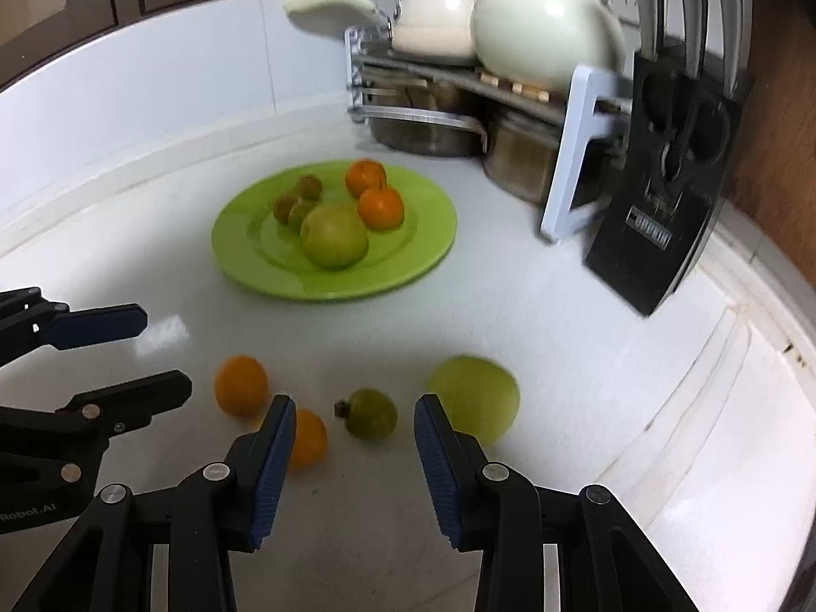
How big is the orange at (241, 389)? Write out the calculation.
Real size ≈ 3.4 cm
Edge pixels: (241, 355), (241, 417)
Size in the image = 417 − 355 = 62 px
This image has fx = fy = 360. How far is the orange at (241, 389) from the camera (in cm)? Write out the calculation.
Depth = focal length × real size / size in the image = 360 × 3.4 / 62 = 19.7 cm
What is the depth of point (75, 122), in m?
0.351
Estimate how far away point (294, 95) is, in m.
0.495
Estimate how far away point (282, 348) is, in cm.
23.3
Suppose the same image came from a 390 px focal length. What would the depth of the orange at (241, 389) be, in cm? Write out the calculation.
Depth = focal length × real size / size in the image = 390 × 3.4 / 62 = 21.4 cm
